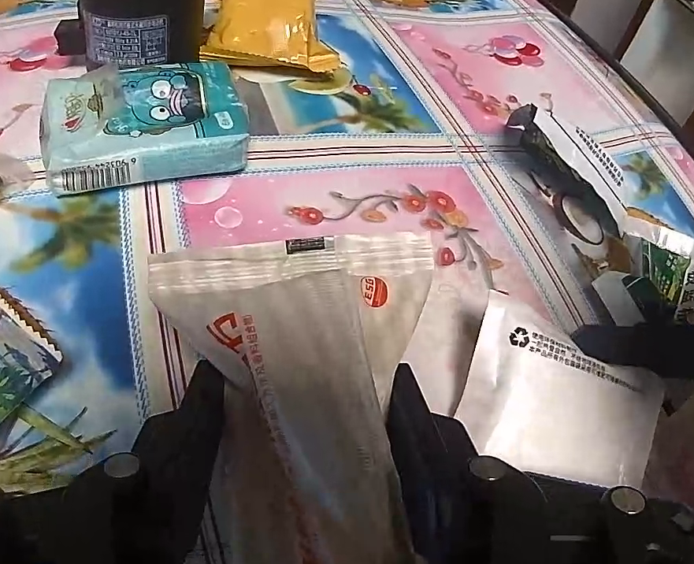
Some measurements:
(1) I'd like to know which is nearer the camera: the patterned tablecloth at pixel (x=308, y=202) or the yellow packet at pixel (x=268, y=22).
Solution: The patterned tablecloth
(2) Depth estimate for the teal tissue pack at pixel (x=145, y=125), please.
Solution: 157 mm
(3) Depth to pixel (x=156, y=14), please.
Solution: 163 mm
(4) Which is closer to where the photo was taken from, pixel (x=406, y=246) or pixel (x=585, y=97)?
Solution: Pixel (x=406, y=246)
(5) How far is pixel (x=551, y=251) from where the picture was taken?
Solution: 198 mm
